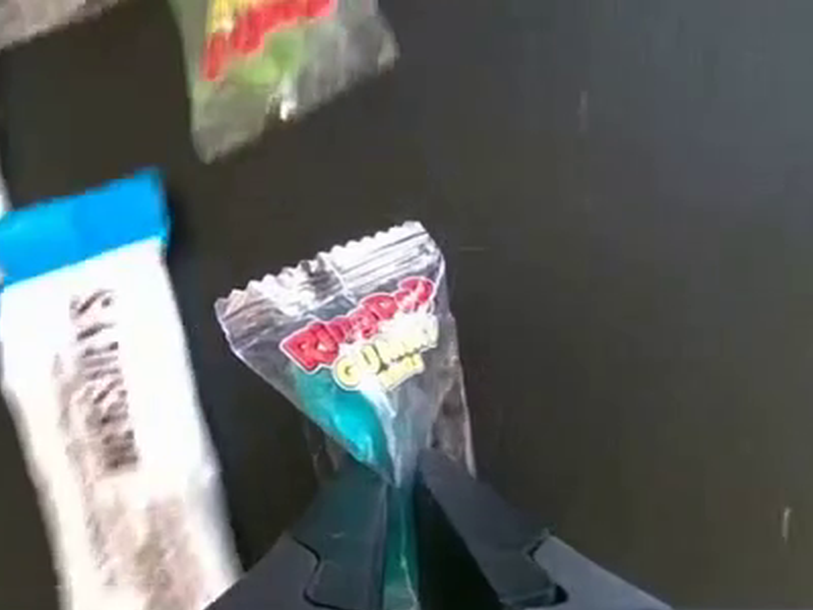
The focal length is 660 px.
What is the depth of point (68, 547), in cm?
11.6
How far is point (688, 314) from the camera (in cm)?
10.4
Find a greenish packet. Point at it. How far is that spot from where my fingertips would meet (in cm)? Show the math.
Where the fingertips would meet: at (405, 479), depth ≈ 10.9 cm
Greenish packet: at (285, 47), depth ≈ 10.7 cm
Forward = object depth - fingertip depth = 10.7 - 10.9 = -0.2 cm
Right of the fingertips ≈ -2.0 cm
Down from the fingertips ≈ -7.1 cm
Total distance = √(forward² + right² + down²) = √((-0.2)² + (-2.0)² + (-7.1)²) = 7.4 cm
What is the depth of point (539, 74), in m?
0.106
